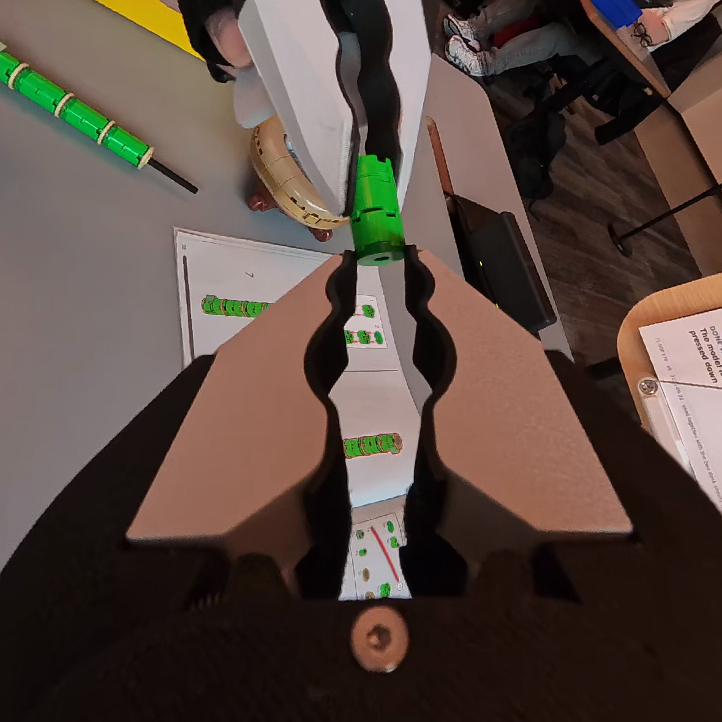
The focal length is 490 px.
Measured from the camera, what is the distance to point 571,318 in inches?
87.01

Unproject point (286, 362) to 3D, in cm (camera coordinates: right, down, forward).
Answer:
(-1.3, -0.1, 9.4)

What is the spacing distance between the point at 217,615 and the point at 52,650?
1.9 cm

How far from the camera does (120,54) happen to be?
0.34 m

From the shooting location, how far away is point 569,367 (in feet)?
0.29

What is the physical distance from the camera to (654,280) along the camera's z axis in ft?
10.37

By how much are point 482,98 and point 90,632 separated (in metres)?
0.81

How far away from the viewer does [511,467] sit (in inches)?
2.92

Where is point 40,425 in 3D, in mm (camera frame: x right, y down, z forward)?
(-151, 26, 252)

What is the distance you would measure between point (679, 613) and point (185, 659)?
5.3cm

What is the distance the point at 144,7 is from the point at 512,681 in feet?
1.48

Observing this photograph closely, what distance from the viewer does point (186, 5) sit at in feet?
0.49

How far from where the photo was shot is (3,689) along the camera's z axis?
0.06 metres

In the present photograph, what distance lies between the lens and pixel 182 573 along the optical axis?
6.5 cm

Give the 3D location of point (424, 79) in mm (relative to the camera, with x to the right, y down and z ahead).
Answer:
(22, -99, 157)

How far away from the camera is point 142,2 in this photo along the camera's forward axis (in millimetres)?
339
